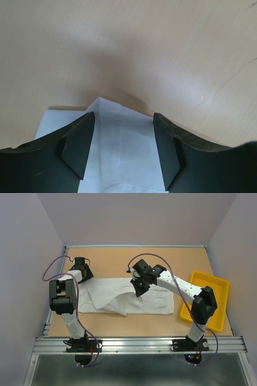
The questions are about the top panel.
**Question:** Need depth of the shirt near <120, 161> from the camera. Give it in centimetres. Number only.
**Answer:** 17

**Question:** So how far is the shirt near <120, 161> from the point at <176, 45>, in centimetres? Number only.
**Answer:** 13

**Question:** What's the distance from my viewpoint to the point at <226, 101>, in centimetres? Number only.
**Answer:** 17

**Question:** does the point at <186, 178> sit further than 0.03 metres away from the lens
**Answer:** yep

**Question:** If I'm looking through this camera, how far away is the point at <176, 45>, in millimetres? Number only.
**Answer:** 151

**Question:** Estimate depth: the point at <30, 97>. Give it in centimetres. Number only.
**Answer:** 15

